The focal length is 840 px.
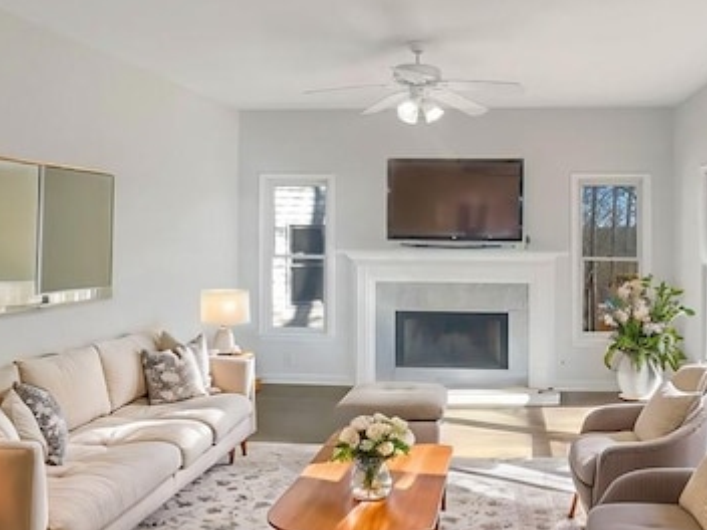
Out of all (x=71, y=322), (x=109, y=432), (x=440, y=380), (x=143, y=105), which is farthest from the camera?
(x=440, y=380)

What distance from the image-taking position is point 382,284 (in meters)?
8.39

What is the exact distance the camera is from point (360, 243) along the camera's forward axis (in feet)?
28.2

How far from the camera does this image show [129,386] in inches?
221

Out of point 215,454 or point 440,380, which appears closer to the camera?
point 215,454

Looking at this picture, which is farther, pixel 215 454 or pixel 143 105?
pixel 143 105

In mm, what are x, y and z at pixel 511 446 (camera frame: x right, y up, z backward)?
(1173, -1356, -6084)

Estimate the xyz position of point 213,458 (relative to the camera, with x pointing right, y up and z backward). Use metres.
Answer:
(-0.84, -1.18, -5.16)

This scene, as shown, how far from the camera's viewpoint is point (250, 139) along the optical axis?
28.8 feet

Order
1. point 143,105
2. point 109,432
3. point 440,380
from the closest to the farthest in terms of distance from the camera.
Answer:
point 109,432
point 143,105
point 440,380

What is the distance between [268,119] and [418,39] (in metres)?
3.70

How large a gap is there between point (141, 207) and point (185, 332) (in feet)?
4.15

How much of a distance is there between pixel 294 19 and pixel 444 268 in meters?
3.73

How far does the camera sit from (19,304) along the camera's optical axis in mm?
5089

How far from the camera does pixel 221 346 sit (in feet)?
21.8

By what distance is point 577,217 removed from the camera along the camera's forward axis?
8207mm

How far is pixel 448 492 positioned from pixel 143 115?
3.72m

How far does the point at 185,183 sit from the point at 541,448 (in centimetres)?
378

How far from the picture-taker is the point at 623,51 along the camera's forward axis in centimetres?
553

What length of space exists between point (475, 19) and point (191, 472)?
3.01m

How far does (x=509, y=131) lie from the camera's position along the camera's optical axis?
8273 millimetres

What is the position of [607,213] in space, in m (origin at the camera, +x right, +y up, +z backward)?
(2.54, 0.52, -8.22)

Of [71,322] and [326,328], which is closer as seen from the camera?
[71,322]
